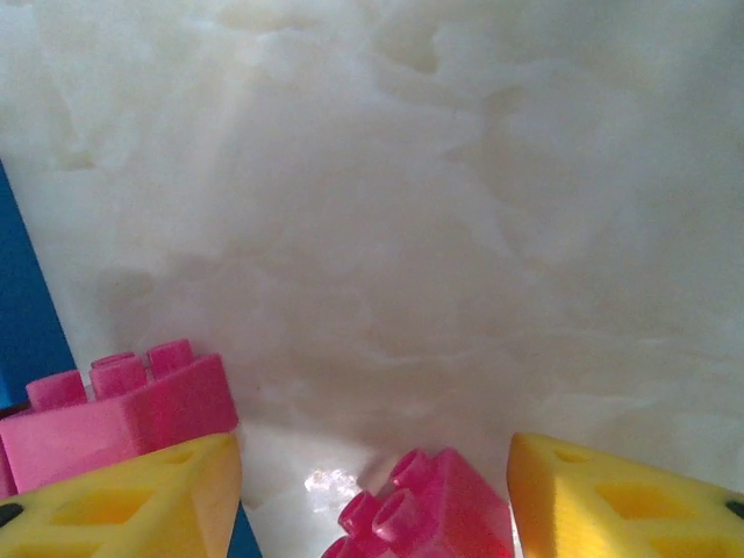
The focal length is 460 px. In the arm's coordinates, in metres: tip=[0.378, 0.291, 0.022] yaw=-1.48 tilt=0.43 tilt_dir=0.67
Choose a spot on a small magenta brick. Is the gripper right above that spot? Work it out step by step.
Small magenta brick: at (429, 510)
Spot straight below the gripper: (387, 433)
Error right in the picture ≈ 0.012 m
Error up in the picture ≈ -0.008 m
Picture right, in the arm's axes = (cos(yaw), sin(yaw)) = (cos(-1.48), sin(-1.48)) = (0.091, -0.996)
Picture up, in the arm's axes = (-sin(yaw), cos(yaw)) = (0.996, 0.091)
Move = error right × picture right + error up × picture up = 0.012 × (0.091, -0.996) + (-0.008) × (0.996, 0.091) = (-0.007, -0.013) m
New position = tip + move = (0.378, 0.291) + (-0.007, -0.013) = (0.371, 0.278) m
Length of the move = √((-0.007)² + (-0.013)²) = 0.015 m
Lined up (within 0.02 m)? 0.015 < 0.02, so yes
